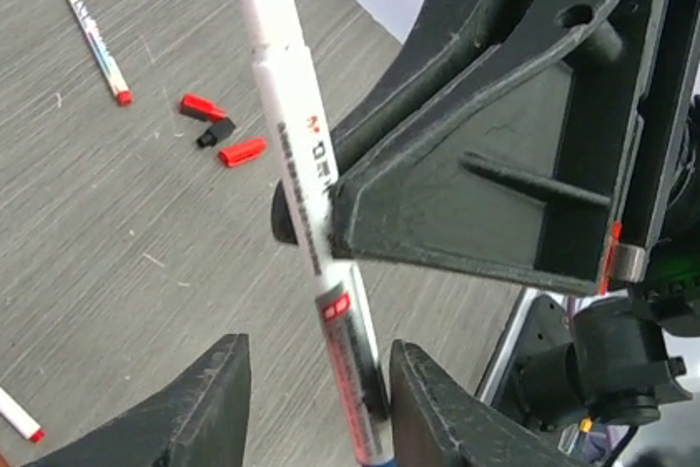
The gap from the gripper tips to the white pen at (283, 65) is around 2.6in.
